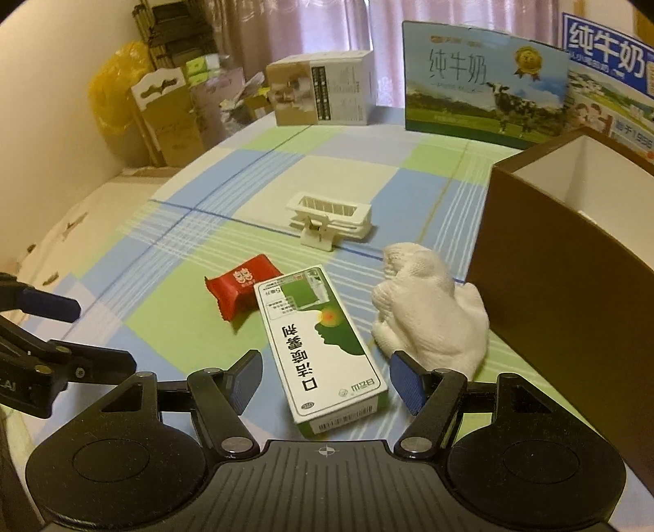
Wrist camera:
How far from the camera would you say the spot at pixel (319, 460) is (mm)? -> I'd estimate 53 millimetres.
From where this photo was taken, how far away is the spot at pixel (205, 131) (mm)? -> Its depth is about 1027 millimetres.
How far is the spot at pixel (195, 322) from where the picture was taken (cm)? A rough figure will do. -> I'd say 24 centimetres.
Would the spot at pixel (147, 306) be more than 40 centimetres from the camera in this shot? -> No.
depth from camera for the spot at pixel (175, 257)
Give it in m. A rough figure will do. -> That's 0.31 metres.
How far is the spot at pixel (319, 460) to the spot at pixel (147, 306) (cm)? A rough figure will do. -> Just about 27 centimetres.
